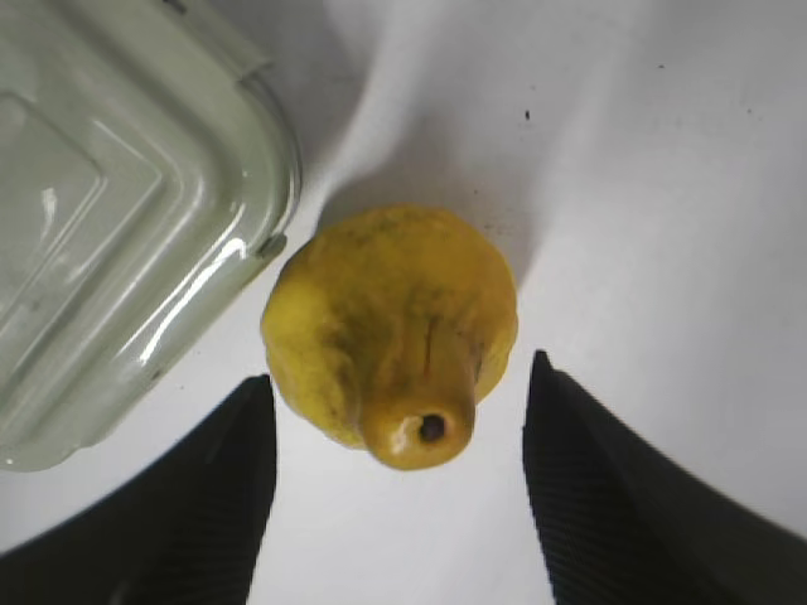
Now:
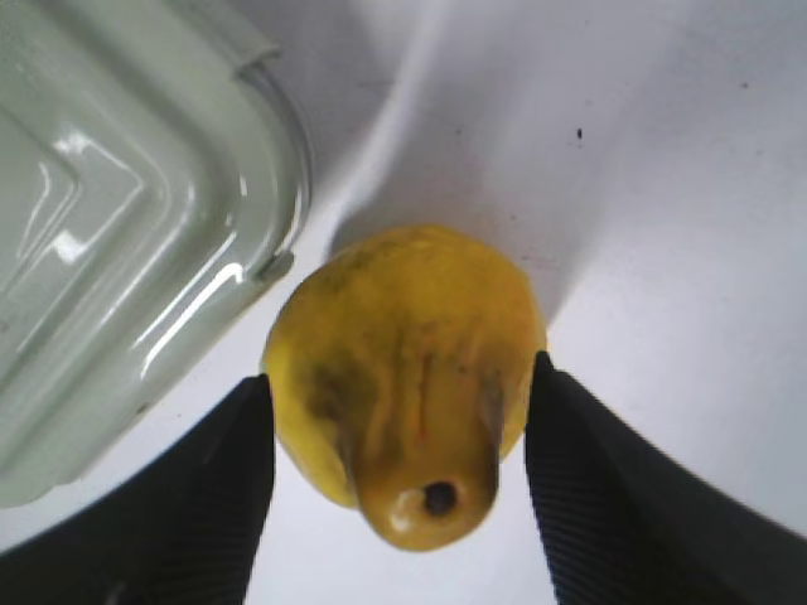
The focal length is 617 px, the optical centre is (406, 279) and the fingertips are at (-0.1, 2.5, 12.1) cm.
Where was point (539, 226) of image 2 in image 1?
[498, 198]
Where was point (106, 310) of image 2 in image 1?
[127, 286]
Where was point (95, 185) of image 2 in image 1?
[119, 178]
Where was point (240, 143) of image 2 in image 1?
[241, 139]
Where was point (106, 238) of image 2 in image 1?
[128, 224]
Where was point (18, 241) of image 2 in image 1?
[49, 229]
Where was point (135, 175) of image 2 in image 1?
[154, 169]
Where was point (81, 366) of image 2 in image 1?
[104, 336]
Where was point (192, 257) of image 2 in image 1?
[202, 237]
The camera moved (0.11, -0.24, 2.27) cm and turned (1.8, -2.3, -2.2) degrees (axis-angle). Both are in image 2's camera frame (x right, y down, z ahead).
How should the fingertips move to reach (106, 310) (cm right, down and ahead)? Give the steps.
Match in image 1: (127, 286)
Lens distortion: small
With the camera's turn undone = (127, 286) rotated by (-1.8, 2.3, 2.2) degrees = (156, 295)
Parallax in x = 156 − 106 = 50 px
Pixels from centre = 156 − 406 = -250 px
Depth = (focal length × move right − pixels from centre × move ahead) / parallax = (617 × 0.11 − (-250) × 2.27) / 50 = (67.87 − (-567.5)) / 50 = 635.37 / 50 = 12.7 cm
Right of the camera = (x − centre x) × depth / focal length = (106 − 406) × 12.7 / 617 = -6.2 cm
Down from the camera = (y − centre y) × depth / focal length = (310 − 279) × 12.7 / 617 = 0.6 cm
From the fingertips = (right, down, depth) − fingertips = (-6.2, 0.6, 12.7) − (-0.1, 2.5, 12.1) = (-6.1, -1.9, 0.6) cm
Between the fingers? no
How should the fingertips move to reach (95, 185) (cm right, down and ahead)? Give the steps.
Match in image 1: (119, 178)
Lens distortion: small
With the camera's turn undone = (119, 178) rotated by (-1.8, 2.3, 2.2) degrees = (153, 189)
Parallax in x = 153 − 95 = 58 px
Pixels from centre = 153 − 406 = -253 px
Depth = (focal length × move right − pixels from centre × move ahead) / parallax = (617 × 0.11 − (-253) × 2.27) / 58 = (67.87 − (-574.31)) / 58 = 642.18 / 58 = 11.1 cm
Right of the camera = (x − centre x) × depth / focal length = (95 − 406) × 11.1 / 617 = -5.6 cm
Down from the camera = (y − centre y) × depth / focal length = (185 − 279) × 11.1 / 617 = -1.7 cm
From the fingertips = (right, down, depth) − fingertips = (-5.6, -1.7, 11.1) − (-0.1, 2.5, 12.1) = (-5.5, -4.2, -1.0) cm
Between the fingers? no
